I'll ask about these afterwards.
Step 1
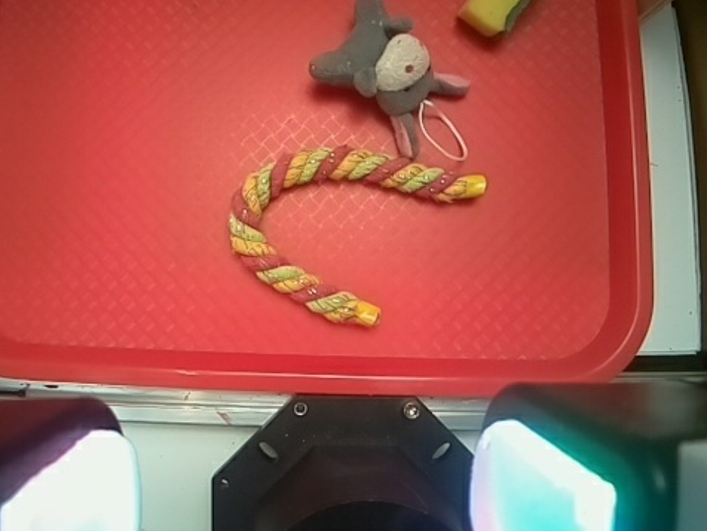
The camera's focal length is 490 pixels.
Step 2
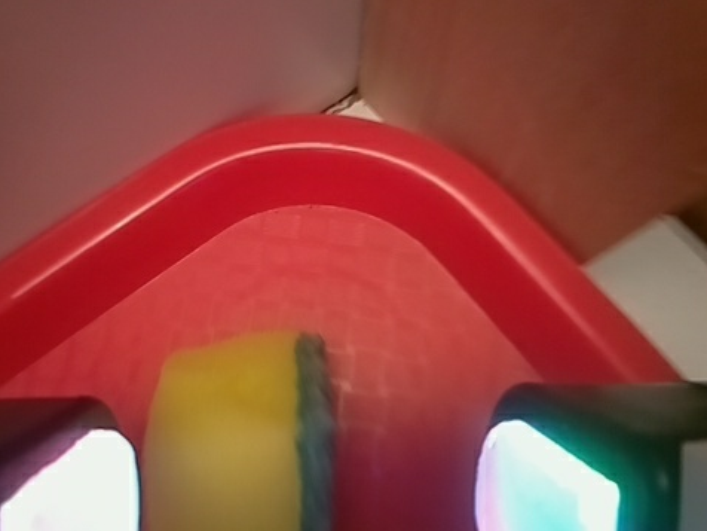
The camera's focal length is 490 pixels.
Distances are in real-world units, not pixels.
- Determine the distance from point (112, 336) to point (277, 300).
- 4.5 centimetres
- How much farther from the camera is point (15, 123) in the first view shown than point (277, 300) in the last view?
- 14.9 centimetres
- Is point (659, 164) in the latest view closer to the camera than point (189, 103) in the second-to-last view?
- yes
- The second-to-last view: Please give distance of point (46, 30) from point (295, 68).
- 16.6 centimetres
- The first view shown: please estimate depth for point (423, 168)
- 29.9 centimetres
